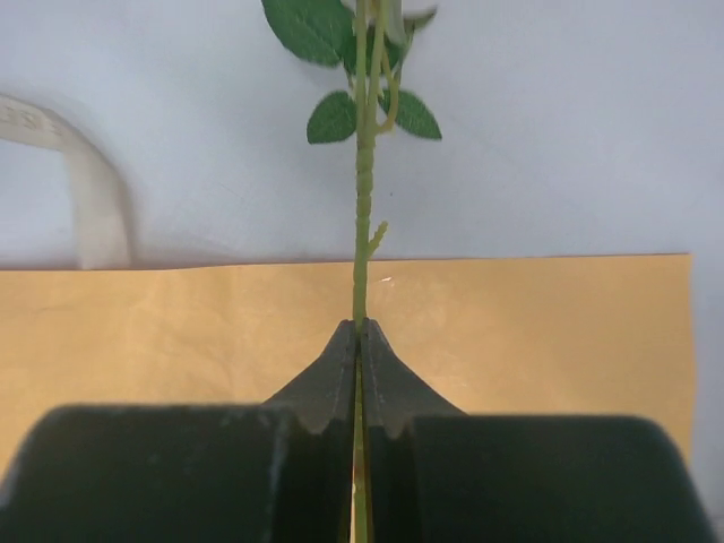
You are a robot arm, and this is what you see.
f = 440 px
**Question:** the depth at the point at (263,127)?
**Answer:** 25.6 cm.

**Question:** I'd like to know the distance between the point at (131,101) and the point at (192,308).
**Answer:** 12.5 cm.

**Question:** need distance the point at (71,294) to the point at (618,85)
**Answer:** 34.4 cm.

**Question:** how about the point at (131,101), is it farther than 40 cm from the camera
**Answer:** No.

